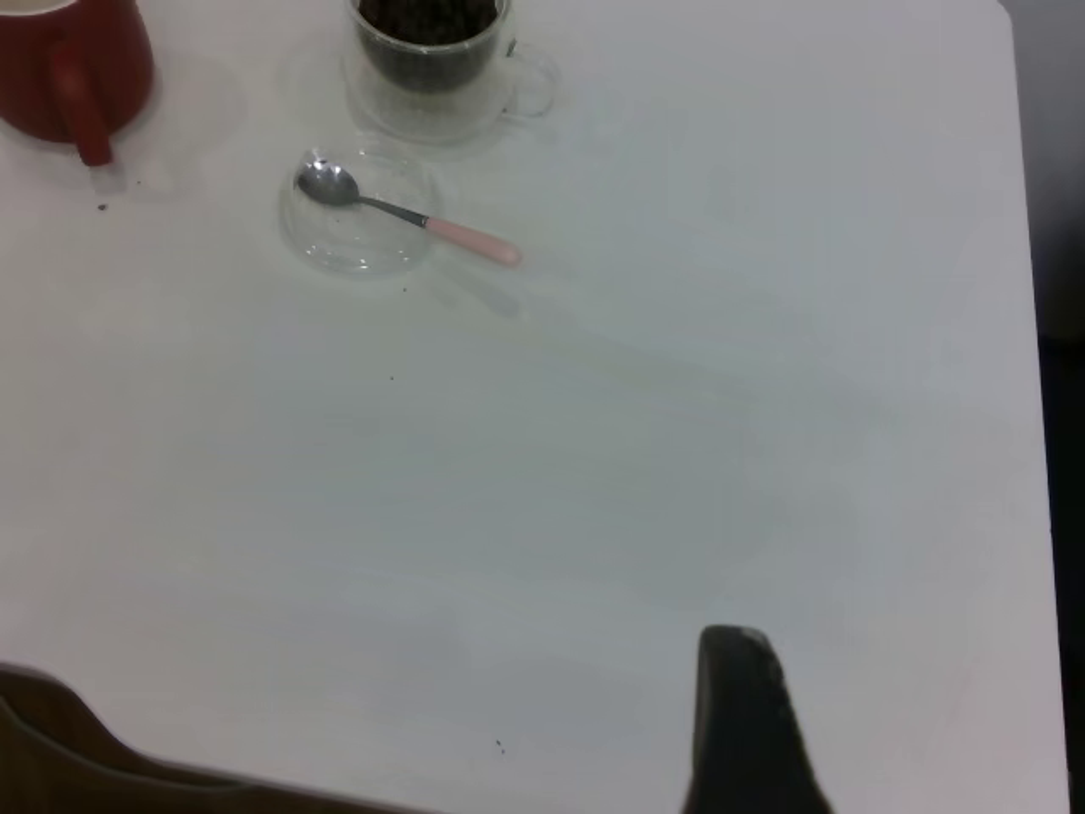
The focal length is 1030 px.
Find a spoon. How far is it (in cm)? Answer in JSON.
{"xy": [322, 178], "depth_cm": 57.2}
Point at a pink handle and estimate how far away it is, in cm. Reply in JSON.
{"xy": [484, 245], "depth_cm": 56.6}
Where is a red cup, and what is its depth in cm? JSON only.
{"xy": [77, 63], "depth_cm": 51.0}
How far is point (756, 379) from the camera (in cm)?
54.4
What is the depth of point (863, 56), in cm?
66.6
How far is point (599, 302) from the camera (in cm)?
55.7
